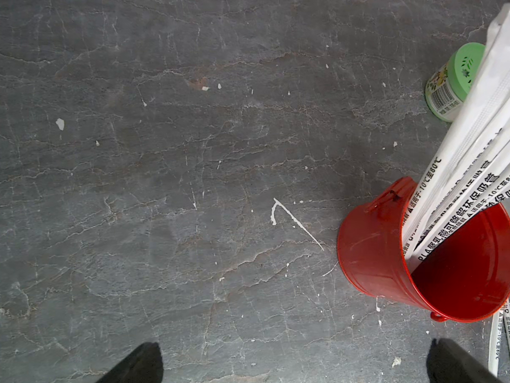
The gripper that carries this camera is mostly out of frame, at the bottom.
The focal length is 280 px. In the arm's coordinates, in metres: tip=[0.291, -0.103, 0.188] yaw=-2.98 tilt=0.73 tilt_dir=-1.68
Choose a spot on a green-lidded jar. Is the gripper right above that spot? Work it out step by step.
Green-lidded jar: pixel (446, 86)
Going straight down, the gripper lands at: (252, 304)
Offset right in the image ≈ 0.201 m
Offset up in the image ≈ 0.212 m
Image right, in the arm's axes = (cos(yaw), sin(yaw)) = (cos(-2.98), sin(-2.98)) = (-0.987, -0.161)
Image up, in the arm's axes = (-sin(yaw), cos(yaw)) = (0.161, -0.987)
Move = offset right × image right + offset up × image up = 0.201 × (-0.987, -0.161) + 0.212 × (0.161, -0.987) = (-0.164, -0.242) m
Goal = tip + move = (0.291, -0.103) + (-0.164, -0.242) = (0.127, -0.345) m
Length of the move = √((-0.164)² + (-0.242)²) = 0.292 m
Lined up (within 0.02 m)? 0.292 ≥ 0.02, so no
